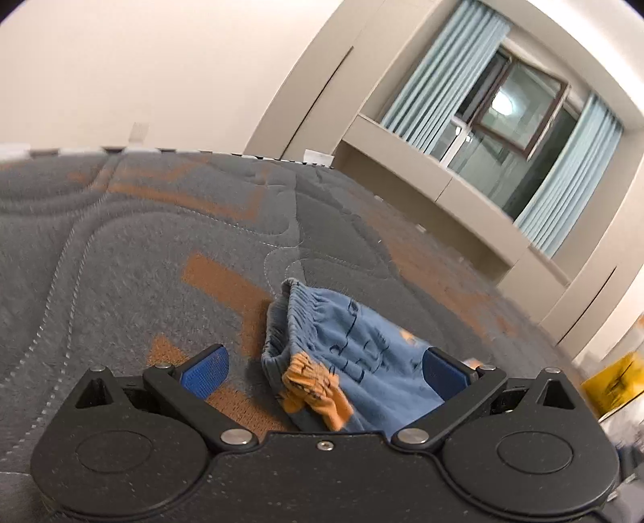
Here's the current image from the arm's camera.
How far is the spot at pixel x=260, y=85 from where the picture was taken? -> about 147.2 cm
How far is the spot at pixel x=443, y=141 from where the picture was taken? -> about 209.2 cm
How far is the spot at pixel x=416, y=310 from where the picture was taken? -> about 39.9 cm
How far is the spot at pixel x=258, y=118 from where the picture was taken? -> about 169.9 cm
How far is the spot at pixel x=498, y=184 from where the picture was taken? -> about 223.1 cm
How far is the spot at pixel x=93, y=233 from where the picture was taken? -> about 15.8 cm
